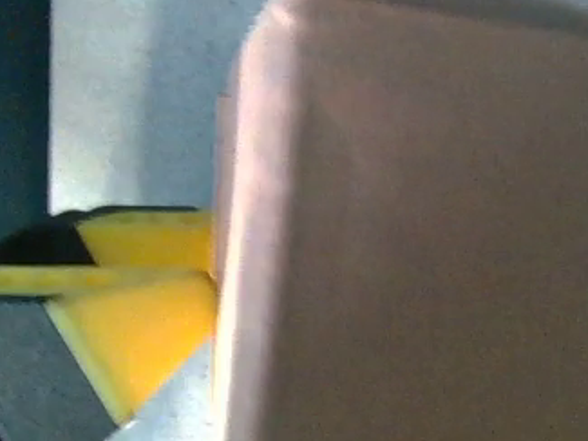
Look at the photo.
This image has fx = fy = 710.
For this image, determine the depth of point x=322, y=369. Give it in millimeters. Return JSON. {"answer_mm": 50}
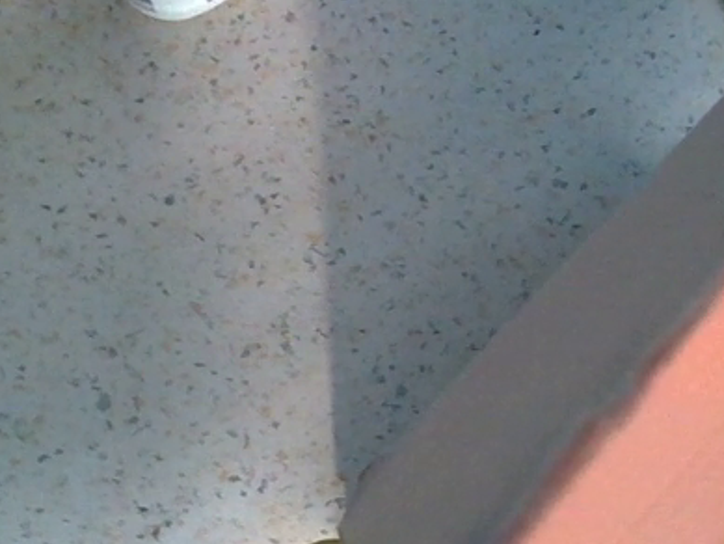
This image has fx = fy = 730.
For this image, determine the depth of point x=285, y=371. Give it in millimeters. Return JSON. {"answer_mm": 211}
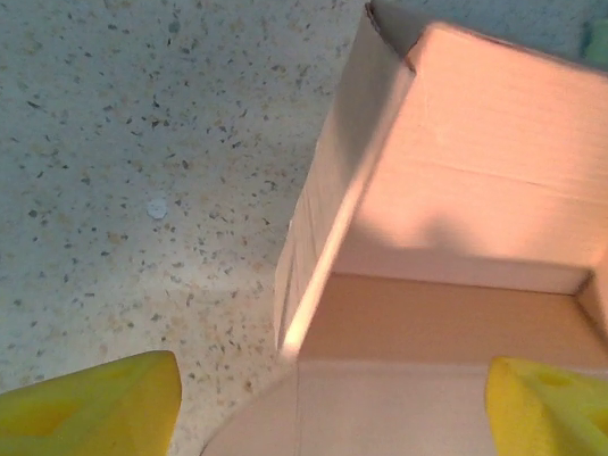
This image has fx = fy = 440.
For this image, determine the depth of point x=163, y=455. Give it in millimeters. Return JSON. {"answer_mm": 90}
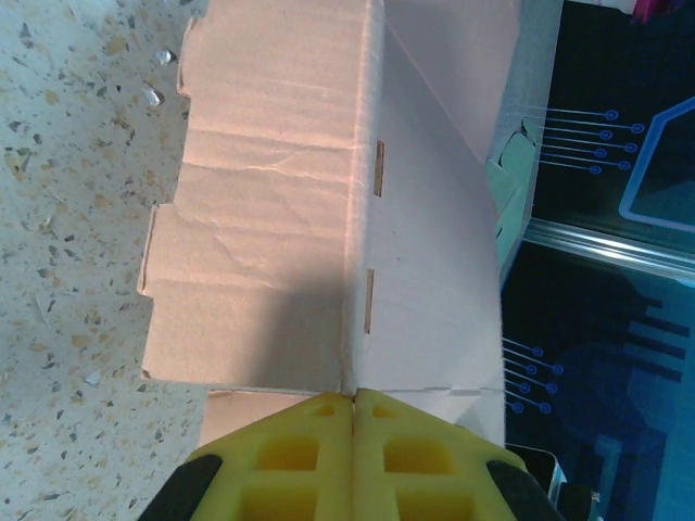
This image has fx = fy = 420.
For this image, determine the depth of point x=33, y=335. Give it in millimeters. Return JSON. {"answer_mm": 102}
